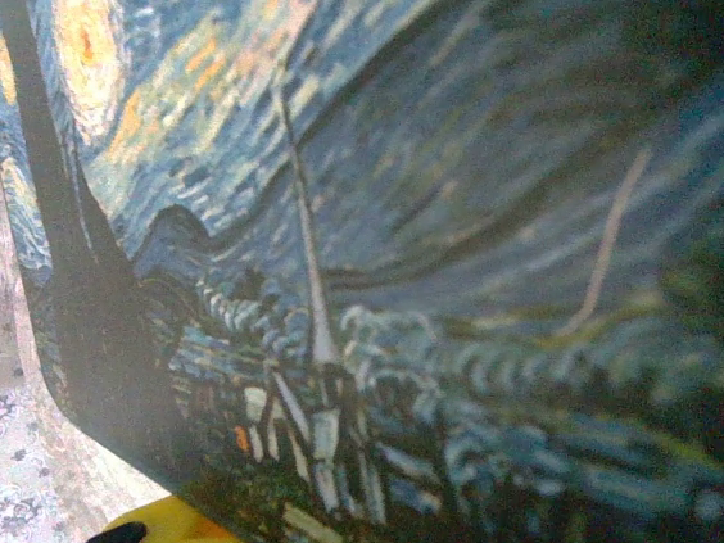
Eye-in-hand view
**Judging by depth only, is pixel column 23, row 431 nearer to the viewer than pixel column 75, row 501?**
No

**Depth estimate for pixel column 82, row 538, please. Answer in a sentence.**
The depth is 45.7 cm.

**Calculate the distance from pixel column 46, row 405 to pixel column 140, row 478. Tell me briefly.**
Somewhere around 21.5 cm.

**depth from camera for pixel column 140, row 478
Answer in a sentence.**
The depth is 31.4 cm.

**Pixel column 30, row 505 and pixel column 80, row 460: distance? Tell me briefly.**
21.5 cm or so.

**What's the distance to pixel column 30, row 505 from the camera position? Answer in a sentence.**
It's roughly 54.8 cm from the lens.

